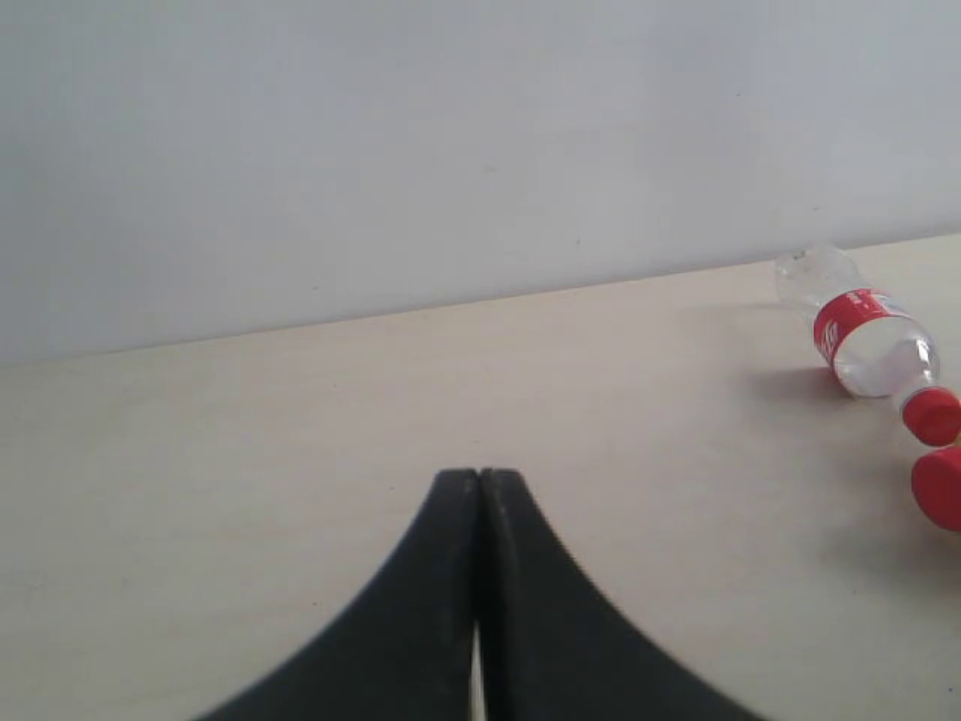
Euclidean distance to the red cap seen at column 942, row 487 from fingertips: 34.9 centimetres
the small bottle seen at column 871, row 338 separation from fingertips: 44.4 centimetres
